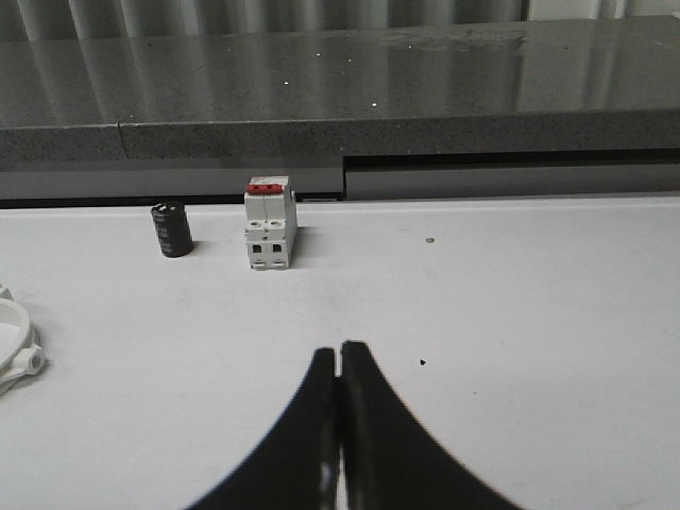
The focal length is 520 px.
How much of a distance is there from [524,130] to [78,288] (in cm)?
44.2

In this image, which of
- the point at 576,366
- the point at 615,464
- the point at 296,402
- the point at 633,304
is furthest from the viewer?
the point at 633,304

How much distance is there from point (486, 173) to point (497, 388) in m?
0.30

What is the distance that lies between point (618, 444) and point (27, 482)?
1.094 feet

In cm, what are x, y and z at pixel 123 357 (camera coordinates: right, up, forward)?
(-15.4, -8.3, 38.2)

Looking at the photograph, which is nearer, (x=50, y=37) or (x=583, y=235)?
(x=583, y=235)

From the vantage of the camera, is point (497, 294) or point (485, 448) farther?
point (497, 294)

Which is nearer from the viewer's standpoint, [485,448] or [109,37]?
[485,448]

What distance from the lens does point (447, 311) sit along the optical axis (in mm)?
410

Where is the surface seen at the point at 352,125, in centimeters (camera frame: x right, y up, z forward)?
(1.6, 11.7, 52.3)

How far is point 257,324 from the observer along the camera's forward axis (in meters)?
0.41

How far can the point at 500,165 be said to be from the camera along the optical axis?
580mm

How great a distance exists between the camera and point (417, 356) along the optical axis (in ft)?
1.21

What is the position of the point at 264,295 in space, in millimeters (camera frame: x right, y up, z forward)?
(-61, -45, 440)

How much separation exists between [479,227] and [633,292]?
14.9 cm

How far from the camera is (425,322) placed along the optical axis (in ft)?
1.31

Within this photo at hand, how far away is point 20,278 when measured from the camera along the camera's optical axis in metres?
0.48

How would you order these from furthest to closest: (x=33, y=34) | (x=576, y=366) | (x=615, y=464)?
(x=33, y=34) → (x=576, y=366) → (x=615, y=464)

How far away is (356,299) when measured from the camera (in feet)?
1.41

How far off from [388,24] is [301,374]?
0.88m

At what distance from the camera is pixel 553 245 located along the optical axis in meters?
0.49

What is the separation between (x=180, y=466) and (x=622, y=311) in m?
0.33

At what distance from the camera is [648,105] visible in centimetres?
51.3
